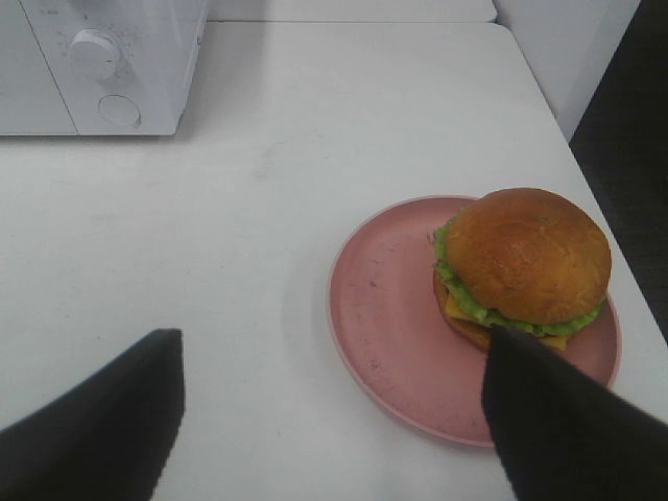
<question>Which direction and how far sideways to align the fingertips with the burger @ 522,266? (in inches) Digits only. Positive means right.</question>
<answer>4.5</answer>
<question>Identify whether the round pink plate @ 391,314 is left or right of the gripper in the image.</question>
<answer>right</answer>
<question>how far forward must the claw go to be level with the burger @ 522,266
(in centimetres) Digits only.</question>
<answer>17.8</answer>
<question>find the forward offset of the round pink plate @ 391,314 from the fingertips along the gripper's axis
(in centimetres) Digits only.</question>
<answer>23.5</answer>
